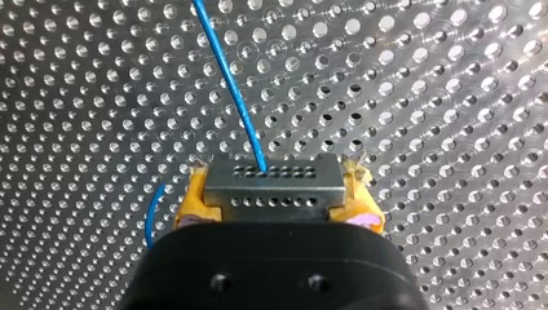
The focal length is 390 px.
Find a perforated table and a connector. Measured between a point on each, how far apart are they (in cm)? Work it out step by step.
Perforated table: pixel (419, 97), depth ≈ 24.9 cm
Connector: pixel (272, 176), depth ≈ 12.4 cm
Difference across the image ≈ 10.5 cm
Depth difference = 24.9 - 12.4 = 12.5 cm
Straight-line distance = √(difference across the image² + depth difference²) = √(10.5² + 12.5²) = 16.3 cm
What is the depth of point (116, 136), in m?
0.323
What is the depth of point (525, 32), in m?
0.218
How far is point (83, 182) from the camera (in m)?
0.357
